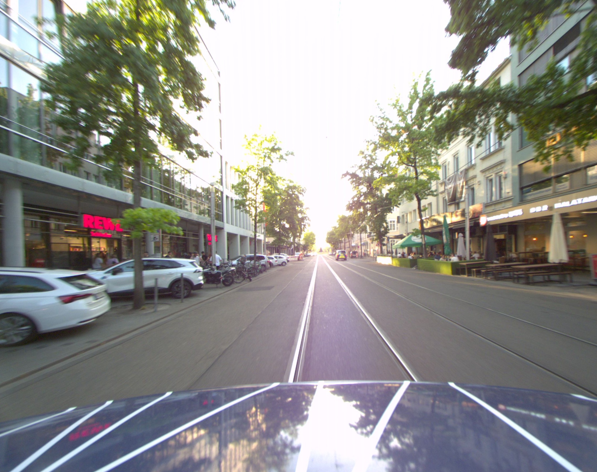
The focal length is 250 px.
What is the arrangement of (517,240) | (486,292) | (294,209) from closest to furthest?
(486,292) → (517,240) → (294,209)

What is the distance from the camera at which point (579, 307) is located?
233 inches

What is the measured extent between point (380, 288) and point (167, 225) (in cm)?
868

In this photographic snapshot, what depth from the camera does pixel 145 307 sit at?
9.14 meters

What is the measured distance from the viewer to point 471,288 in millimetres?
9948

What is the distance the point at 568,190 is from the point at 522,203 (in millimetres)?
3087

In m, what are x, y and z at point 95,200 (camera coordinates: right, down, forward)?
(-8.34, -1.41, 11.51)

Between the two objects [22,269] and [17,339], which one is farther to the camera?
[22,269]

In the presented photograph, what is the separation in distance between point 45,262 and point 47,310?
45.8 feet

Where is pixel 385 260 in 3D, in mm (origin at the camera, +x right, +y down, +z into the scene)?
(11054, 3140, 30696)

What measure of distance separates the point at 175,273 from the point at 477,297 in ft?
36.1

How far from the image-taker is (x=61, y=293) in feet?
18.4

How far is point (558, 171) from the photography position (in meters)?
13.1

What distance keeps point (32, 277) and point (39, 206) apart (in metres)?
8.56

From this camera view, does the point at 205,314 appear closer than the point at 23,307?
No

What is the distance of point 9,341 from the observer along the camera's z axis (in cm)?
514

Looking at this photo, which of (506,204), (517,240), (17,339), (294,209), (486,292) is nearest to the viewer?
(17,339)

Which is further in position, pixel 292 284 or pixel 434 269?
pixel 434 269

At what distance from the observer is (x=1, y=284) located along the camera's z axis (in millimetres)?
5295

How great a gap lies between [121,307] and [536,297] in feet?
46.6

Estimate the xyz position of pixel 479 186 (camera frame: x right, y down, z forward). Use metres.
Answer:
(15.12, -4.07, 20.05)

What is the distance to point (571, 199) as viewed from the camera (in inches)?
395

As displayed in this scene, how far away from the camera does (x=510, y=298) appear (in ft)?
24.7
